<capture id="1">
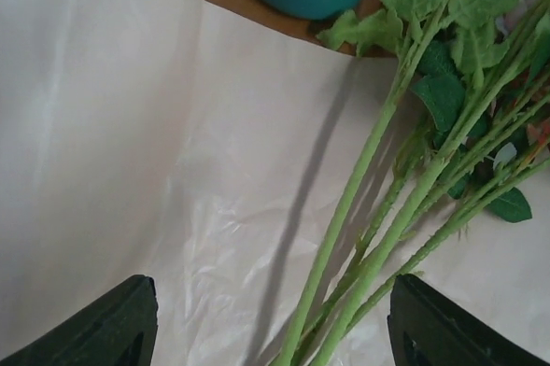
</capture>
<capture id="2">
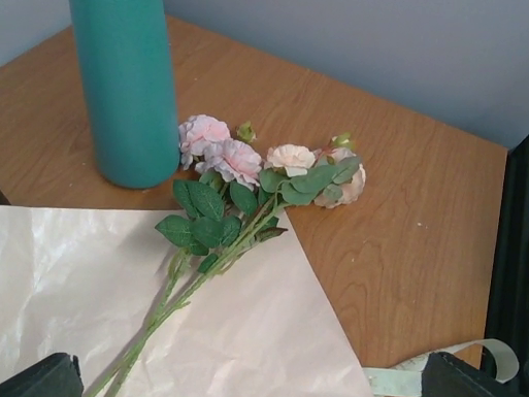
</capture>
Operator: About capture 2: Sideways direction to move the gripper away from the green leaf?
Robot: Right.
